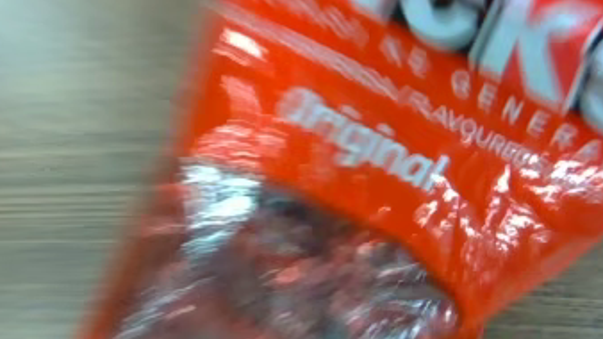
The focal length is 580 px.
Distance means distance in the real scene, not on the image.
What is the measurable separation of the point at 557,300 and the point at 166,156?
112 mm

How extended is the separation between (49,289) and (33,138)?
1.90 inches

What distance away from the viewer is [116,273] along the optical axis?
0.556ft

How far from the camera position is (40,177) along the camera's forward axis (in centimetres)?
16.6

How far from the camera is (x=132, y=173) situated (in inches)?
6.39

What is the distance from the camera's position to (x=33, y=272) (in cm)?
17.3

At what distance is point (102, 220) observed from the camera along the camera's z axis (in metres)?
0.167

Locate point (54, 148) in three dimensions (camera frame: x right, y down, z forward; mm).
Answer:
(-72, -6, 163)

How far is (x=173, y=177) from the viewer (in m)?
0.161

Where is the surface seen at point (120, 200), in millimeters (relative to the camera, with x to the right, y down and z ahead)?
(-53, 9, 165)

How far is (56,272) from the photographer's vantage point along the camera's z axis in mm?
172

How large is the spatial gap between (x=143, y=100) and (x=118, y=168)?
0.070ft

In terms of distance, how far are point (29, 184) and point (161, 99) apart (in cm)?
5.0

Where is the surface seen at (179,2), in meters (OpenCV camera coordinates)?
(-0.032, -0.043, 0.150)

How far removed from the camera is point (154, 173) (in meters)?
0.161

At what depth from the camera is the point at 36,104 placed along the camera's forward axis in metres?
0.161

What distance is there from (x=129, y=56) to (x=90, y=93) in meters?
0.016
